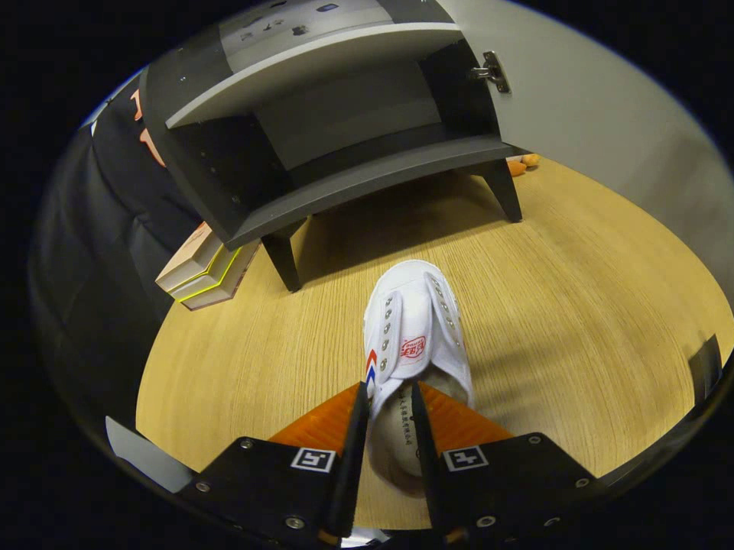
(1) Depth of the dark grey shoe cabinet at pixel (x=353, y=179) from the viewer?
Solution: 23 centimetres
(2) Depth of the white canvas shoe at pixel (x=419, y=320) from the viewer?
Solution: 14 centimetres
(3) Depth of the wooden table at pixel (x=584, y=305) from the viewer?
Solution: 15 centimetres
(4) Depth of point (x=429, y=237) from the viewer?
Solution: 28 centimetres
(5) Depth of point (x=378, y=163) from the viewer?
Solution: 24 centimetres
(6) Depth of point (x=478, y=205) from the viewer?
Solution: 29 centimetres
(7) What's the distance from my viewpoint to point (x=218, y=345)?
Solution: 30 centimetres
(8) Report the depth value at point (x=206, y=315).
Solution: 37 centimetres
